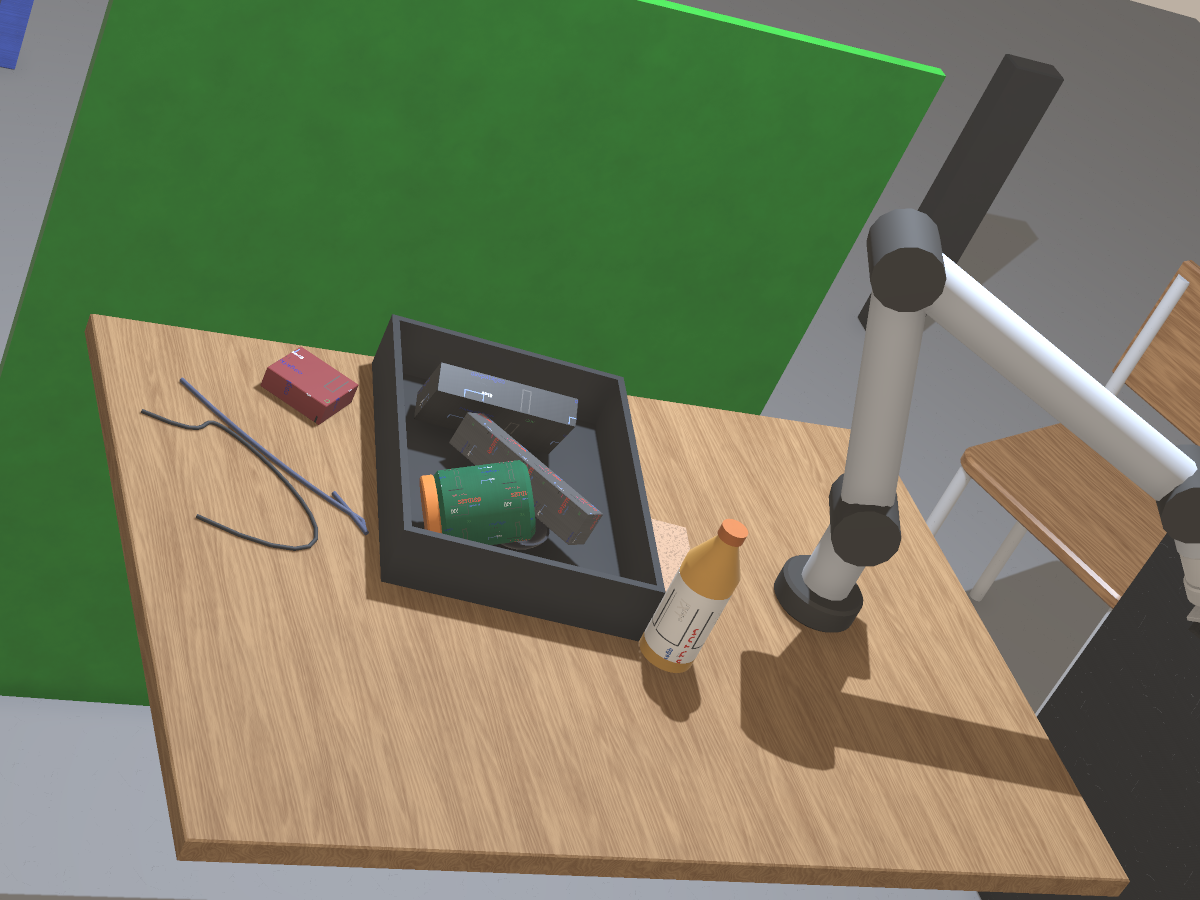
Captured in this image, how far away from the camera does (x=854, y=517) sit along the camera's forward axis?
8.089 feet

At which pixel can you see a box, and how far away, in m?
(500, 403), 2.515 m

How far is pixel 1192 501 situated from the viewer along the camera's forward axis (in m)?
2.44

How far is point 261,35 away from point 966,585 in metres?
2.33

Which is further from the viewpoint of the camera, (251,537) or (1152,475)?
(1152,475)

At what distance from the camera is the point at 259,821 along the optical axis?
1979 millimetres

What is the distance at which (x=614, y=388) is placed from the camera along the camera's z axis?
2672 mm

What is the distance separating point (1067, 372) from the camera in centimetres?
237.9

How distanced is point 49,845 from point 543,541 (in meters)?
1.02

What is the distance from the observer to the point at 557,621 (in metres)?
2.37

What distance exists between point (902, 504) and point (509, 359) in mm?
580

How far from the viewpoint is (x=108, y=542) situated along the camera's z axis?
3072 millimetres

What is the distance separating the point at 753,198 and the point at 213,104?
2.505 ft

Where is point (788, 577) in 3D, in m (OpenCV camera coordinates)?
(0.221, 0.150, 2.555)

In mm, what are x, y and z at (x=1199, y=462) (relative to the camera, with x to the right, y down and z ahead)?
(682, 14, 2474)

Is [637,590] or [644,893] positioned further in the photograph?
[644,893]

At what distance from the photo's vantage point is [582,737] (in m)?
2.24

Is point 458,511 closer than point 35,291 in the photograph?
Yes
